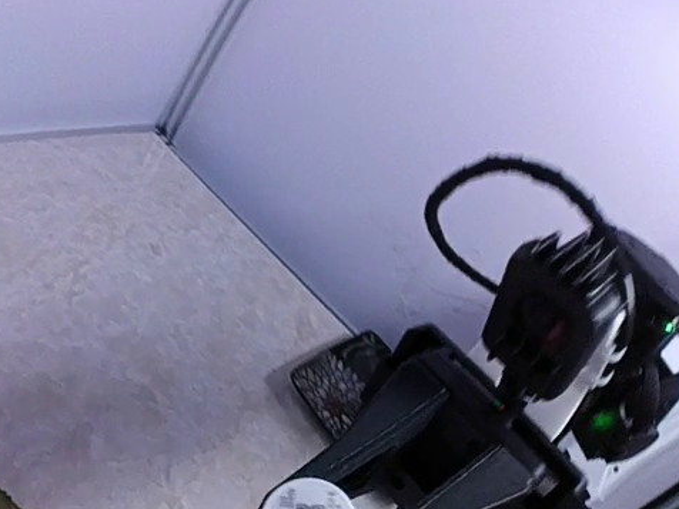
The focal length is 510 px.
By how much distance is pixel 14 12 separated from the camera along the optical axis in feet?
1.502

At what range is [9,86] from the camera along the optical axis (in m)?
0.525

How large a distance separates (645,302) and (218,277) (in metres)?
0.494

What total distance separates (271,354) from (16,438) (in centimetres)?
29.9

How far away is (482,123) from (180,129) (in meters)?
0.526

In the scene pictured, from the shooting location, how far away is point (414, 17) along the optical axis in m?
0.635

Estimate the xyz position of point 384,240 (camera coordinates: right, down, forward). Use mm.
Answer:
(65, -21, 726)

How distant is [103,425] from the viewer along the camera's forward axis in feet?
1.206

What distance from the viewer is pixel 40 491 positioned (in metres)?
0.292

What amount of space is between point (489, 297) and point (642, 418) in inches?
17.94

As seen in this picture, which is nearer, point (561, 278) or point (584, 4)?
point (561, 278)

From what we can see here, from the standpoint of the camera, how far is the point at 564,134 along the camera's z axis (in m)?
0.582

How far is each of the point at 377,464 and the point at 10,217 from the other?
47.8 centimetres

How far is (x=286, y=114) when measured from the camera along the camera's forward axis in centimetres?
75.5

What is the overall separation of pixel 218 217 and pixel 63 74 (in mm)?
304

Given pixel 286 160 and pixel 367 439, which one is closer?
pixel 367 439

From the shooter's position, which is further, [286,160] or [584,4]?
[286,160]

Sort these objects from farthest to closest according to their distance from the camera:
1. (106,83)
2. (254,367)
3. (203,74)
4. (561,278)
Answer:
1. (203,74)
2. (106,83)
3. (254,367)
4. (561,278)

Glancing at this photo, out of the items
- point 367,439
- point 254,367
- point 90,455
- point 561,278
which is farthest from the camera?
point 254,367

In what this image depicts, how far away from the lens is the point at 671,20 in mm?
485

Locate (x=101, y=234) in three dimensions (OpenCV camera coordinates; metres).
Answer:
(-0.270, -0.025, 0.532)

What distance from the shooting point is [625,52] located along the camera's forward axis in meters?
0.522

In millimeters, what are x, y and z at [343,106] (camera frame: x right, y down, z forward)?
(6, -215, 711)
